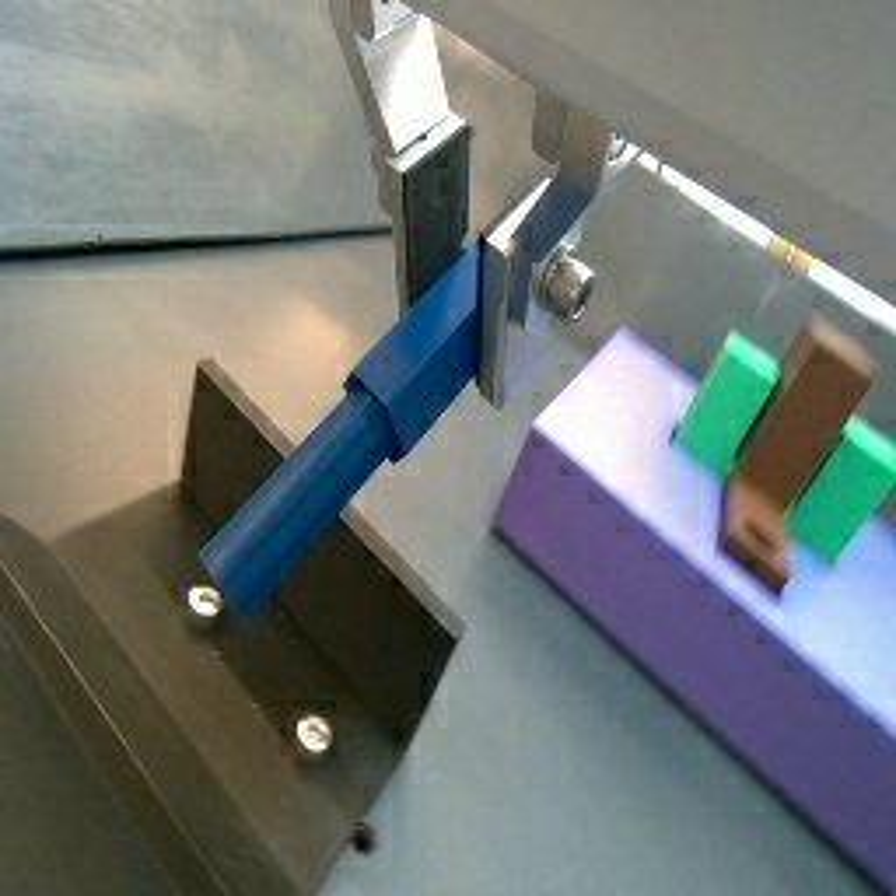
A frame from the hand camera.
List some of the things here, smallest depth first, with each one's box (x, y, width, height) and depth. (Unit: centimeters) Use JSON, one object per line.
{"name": "black metal bracket", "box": [0, 360, 462, 532], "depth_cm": 16.2}
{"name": "purple block", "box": [497, 332, 399, 557], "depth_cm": 26.4}
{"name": "brown plastic part", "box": [721, 318, 154, 274], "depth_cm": 28.2}
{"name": "green block", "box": [788, 416, 108, 148], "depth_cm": 29.6}
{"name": "green block", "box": [676, 332, 104, 148], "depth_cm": 31.4}

